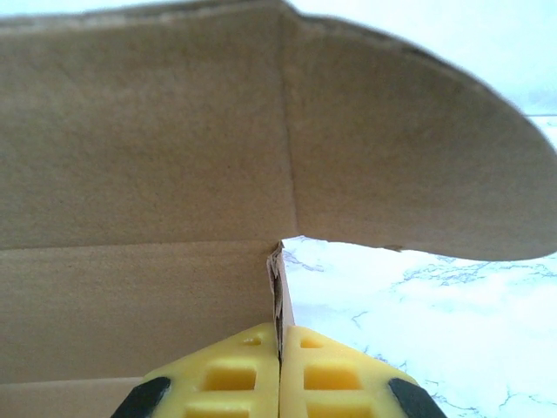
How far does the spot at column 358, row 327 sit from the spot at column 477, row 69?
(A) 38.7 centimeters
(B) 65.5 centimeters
A

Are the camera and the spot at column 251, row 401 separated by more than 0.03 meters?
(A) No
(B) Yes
B

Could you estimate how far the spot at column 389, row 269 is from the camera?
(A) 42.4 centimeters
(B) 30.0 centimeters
B

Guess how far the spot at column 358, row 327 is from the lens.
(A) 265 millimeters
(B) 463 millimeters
A

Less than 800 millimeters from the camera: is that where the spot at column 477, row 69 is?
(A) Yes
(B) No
A

